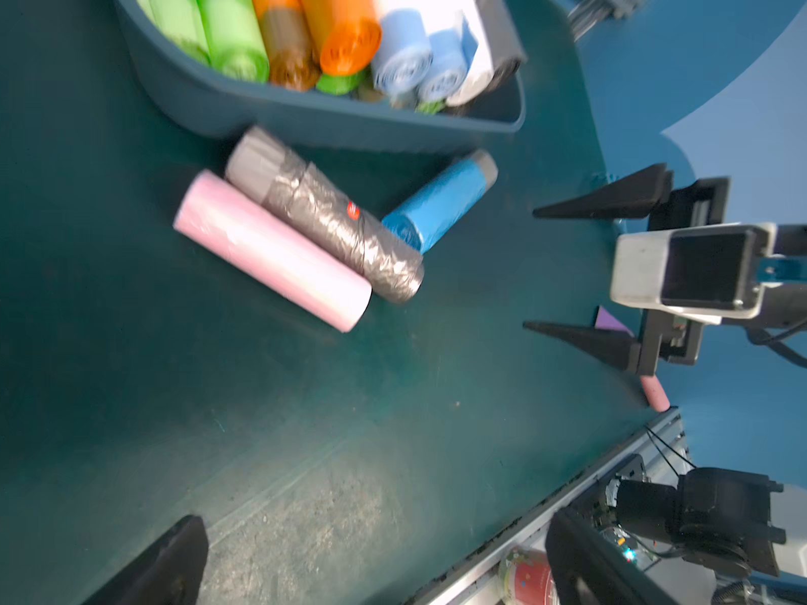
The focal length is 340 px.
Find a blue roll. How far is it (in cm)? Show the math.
Pixel: (422, 219)
Edge pixels: (430, 182), (459, 218)
Size in pixels = sqrt((459 - 430)**2 + (218 - 182)**2) = 46 px
Real size ~ 4.0 cm
Depth = focal length * real size / size in pixels = 340 * 4.0 / 46 = 29.6 cm
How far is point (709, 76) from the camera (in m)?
0.519
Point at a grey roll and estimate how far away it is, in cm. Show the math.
Pixel: (281, 181)
Edge pixels: (236, 147), (420, 285)
Size in pixels = sqrt((420 - 236)**2 + (285 - 147)**2) = 230 px
Real size ~ 15.2 cm
Depth = focal length * real size / size in pixels = 340 * 15.2 / 230 = 22.5 cm
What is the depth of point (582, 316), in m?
0.481
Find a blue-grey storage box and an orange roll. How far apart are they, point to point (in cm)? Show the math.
Blue-grey storage box: at (217, 106), depth ~ 19.3 cm
Orange roll: at (345, 28), depth ~ 22.0 cm
Difference across the image ~ 9.6 cm
Depth difference = 22.0 - 19.3 = 2.7 cm
Straight-line distance = sqrt(difference across the image**2 + depth difference**2) = sqrt(9.6**2 + 2.7**2) = 10.0 cm
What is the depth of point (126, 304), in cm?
19.6
